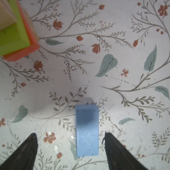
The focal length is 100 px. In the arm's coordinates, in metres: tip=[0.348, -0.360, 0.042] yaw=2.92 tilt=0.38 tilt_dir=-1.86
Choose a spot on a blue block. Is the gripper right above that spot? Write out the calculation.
Blue block: at (86, 129)
Going straight down, the gripper lands at: (70, 120)
Gap right in the picture ≈ 0.020 m
Gap up in the picture ≈ -0.005 m
Picture right, in the arm's axes = (cos(yaw), sin(yaw)) = (cos(2.92), sin(2.92)) = (-0.976, 0.220)
Picture up, in the arm's axes = (-sin(yaw), cos(yaw)) = (-0.220, -0.976)
Move = gap right × picture right + gap up × picture up = 0.020 × (-0.976, 0.220) + (-0.005) × (-0.220, -0.976) = (-0.018, 0.009) m
Target = tip + move = (0.348, -0.360) + (-0.018, 0.009) = (0.330, -0.351) m
Distance to move = √((-0.018)² + 0.009²) = 0.02012 m
Lined up (within 0.02 m)? 0.02012 ≥ 0.02, so no
